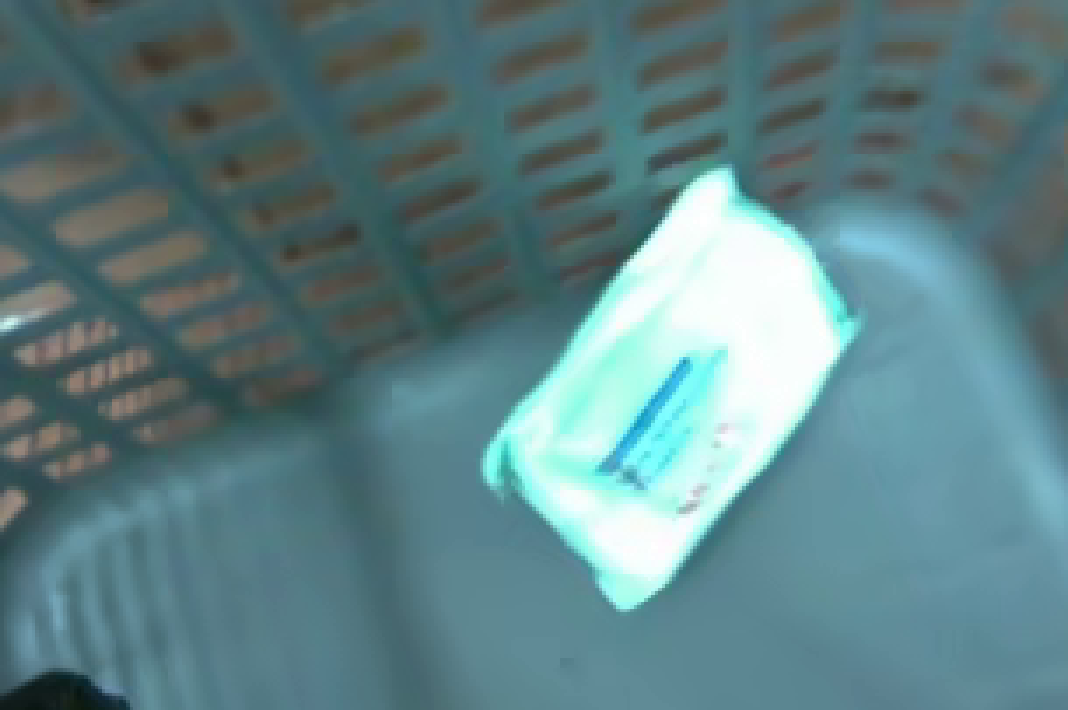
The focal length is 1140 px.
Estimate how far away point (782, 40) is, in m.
0.297
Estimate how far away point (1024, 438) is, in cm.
37.5
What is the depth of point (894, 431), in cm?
38.0
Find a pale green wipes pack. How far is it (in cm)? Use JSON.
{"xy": [660, 417], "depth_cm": 34.8}
